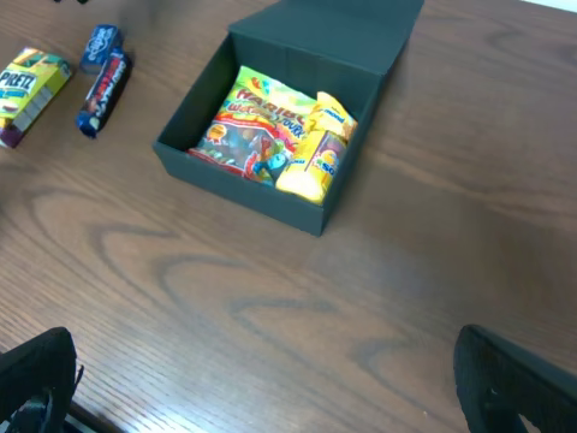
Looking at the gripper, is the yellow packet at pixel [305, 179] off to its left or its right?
Right
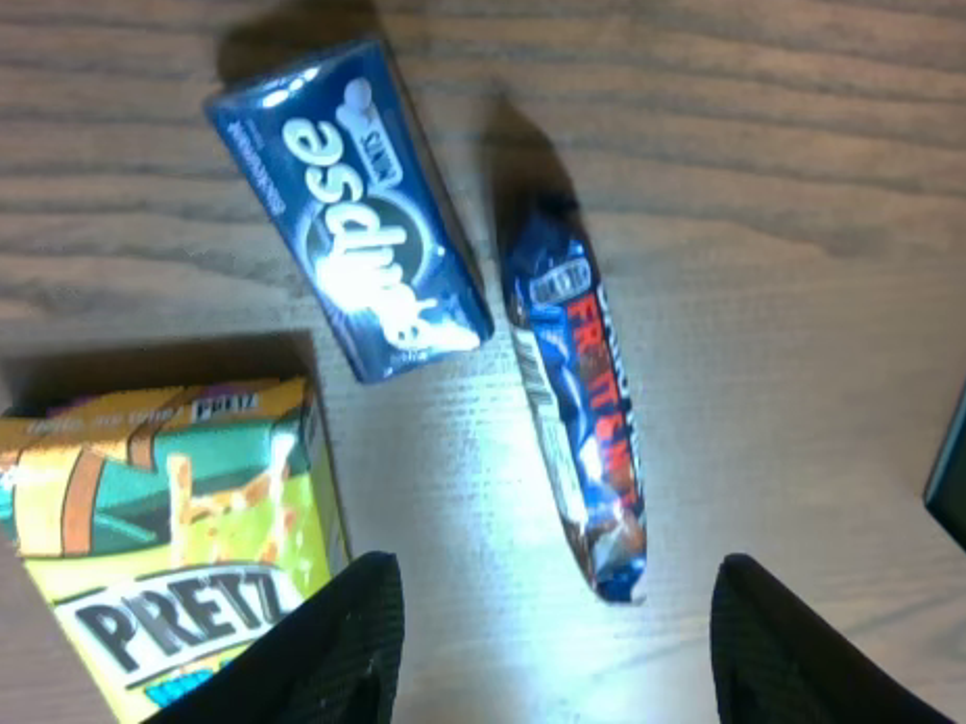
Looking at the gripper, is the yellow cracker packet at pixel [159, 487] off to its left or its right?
Left
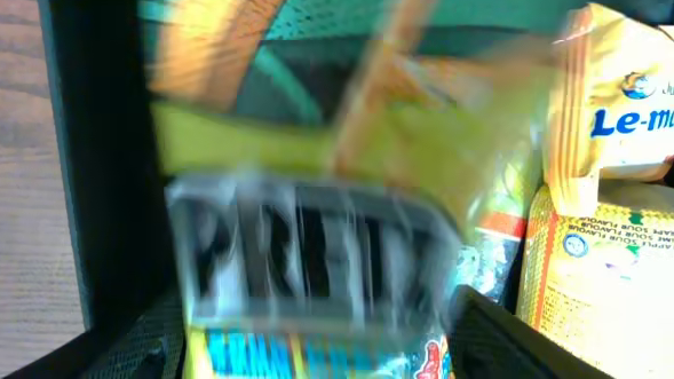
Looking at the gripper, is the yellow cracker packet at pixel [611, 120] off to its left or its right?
Right
